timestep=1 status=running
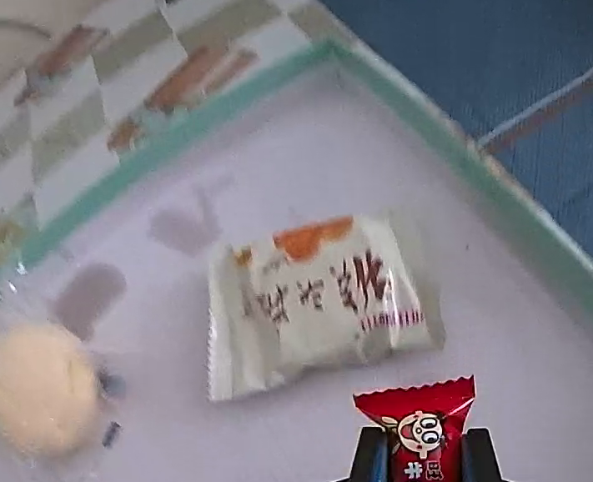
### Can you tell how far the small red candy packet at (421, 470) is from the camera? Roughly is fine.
4 inches

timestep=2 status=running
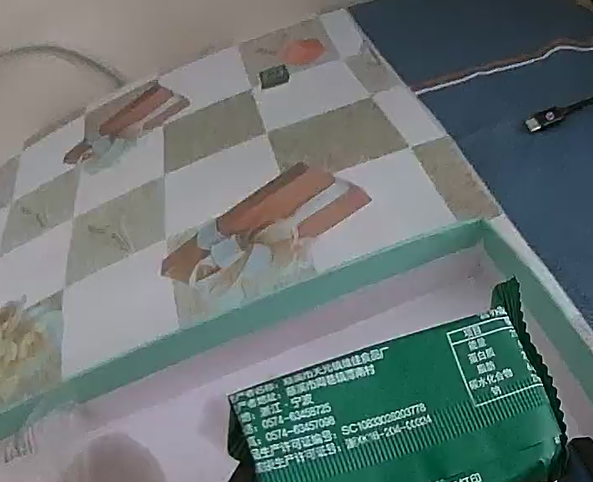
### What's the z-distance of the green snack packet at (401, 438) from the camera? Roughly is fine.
4 inches

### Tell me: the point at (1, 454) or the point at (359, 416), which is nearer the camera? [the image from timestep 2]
The point at (359, 416)

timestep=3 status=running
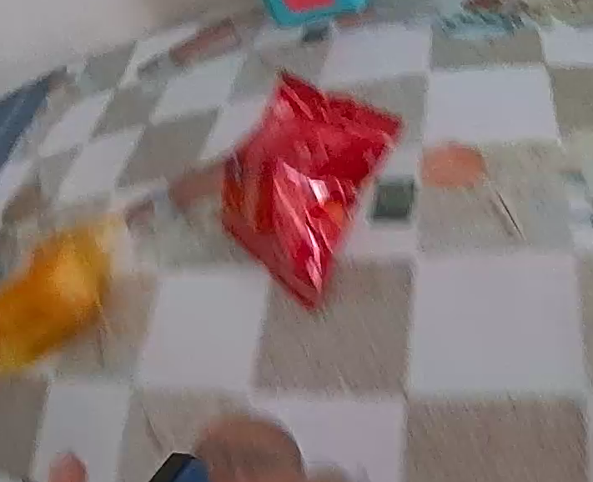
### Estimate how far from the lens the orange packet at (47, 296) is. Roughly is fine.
9 inches

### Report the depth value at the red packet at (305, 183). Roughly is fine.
8 inches

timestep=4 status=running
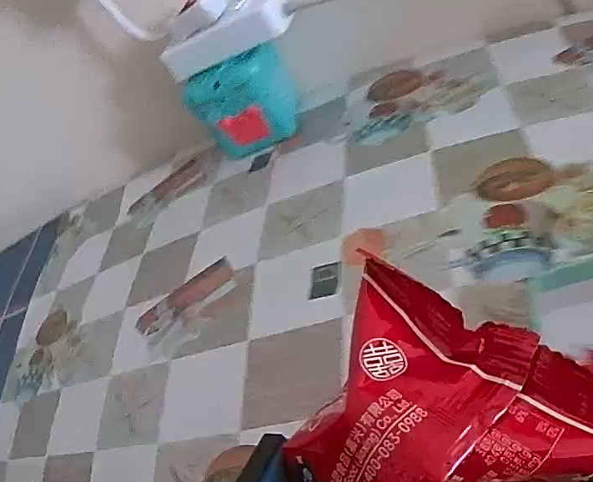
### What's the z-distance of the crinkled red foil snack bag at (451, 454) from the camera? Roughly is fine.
3 inches

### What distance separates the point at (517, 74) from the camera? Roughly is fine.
15 inches

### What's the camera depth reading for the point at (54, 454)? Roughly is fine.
14 inches

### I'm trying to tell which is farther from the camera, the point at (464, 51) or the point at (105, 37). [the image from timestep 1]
The point at (105, 37)

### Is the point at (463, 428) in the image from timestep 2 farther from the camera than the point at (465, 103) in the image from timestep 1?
No

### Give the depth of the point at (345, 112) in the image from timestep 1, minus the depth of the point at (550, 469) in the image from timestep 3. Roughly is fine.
4 inches

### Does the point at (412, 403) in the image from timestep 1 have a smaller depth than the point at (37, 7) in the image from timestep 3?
Yes

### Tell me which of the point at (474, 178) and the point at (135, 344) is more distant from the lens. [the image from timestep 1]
The point at (135, 344)

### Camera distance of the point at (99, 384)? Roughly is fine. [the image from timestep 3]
9 inches

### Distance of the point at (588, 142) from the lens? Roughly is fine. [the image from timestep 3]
8 inches

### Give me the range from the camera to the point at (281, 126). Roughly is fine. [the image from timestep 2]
12 inches

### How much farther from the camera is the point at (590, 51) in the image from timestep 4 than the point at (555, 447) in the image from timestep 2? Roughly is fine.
10 inches

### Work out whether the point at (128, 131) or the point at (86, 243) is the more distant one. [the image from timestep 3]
The point at (128, 131)

